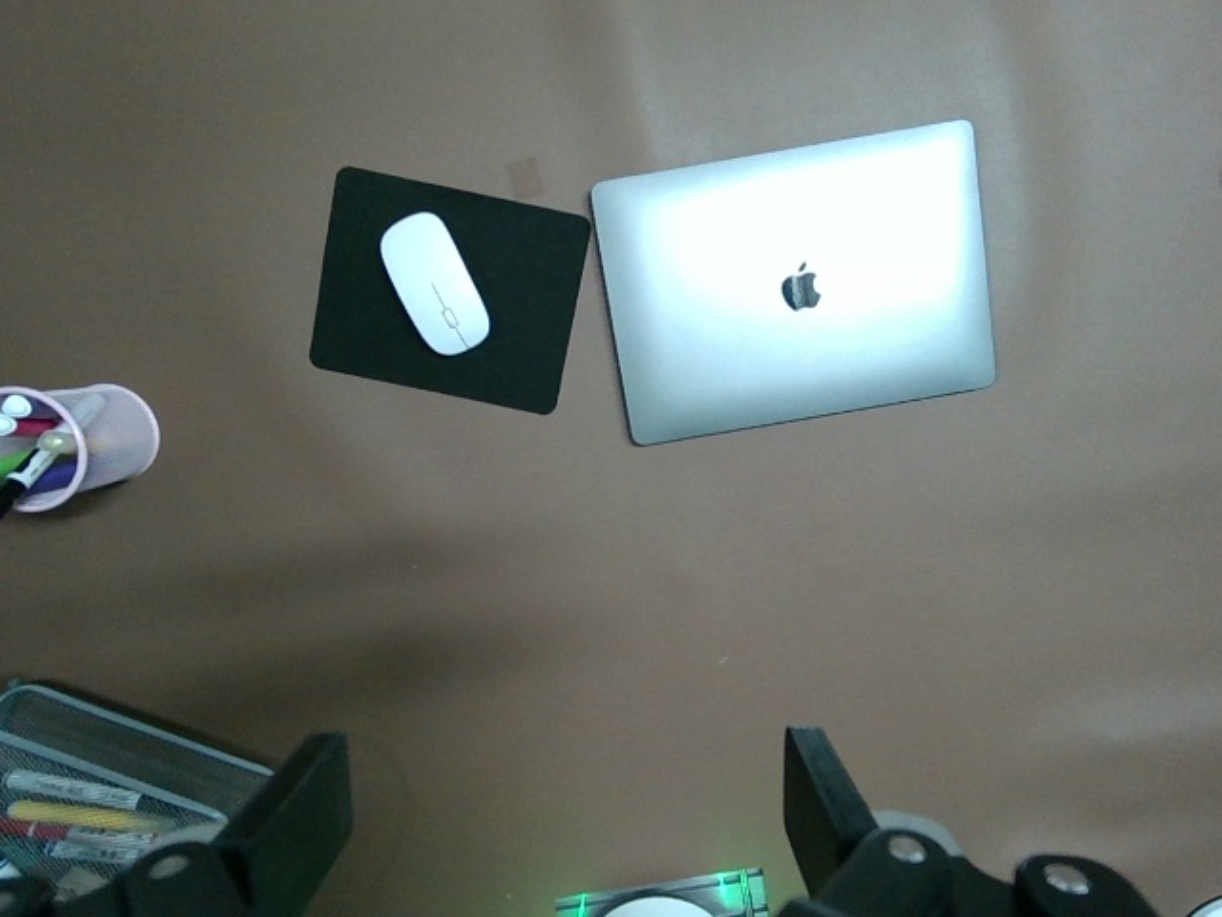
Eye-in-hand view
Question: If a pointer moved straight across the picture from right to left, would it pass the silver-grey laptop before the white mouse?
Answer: yes

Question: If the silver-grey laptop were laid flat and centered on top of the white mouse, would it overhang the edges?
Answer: yes

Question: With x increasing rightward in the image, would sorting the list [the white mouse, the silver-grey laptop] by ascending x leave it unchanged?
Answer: yes

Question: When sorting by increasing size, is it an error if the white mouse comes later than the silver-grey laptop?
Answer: yes

